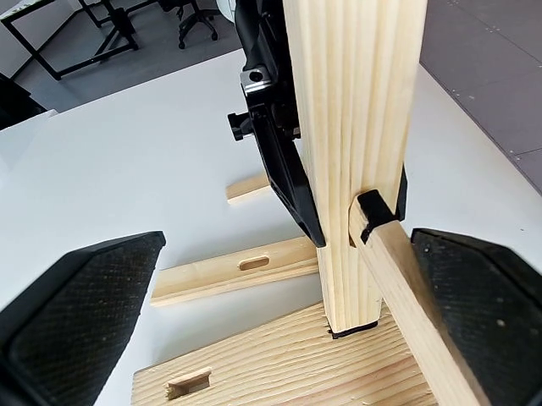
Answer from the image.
Question: Where along the depth axis is the crossbar seen at (x=406, y=288), counting from the camera, in centimeters? Number only.
Answer: 9.2

Question: Looking at this photo, what's the depth of the spot at pixel (x=331, y=335), in centimeters? Number only.
Answer: 19.8

Question: Which is at less depth: the spot at pixel (x=312, y=271) or the spot at pixel (x=258, y=334)?
Answer: spot at pixel (x=258, y=334)

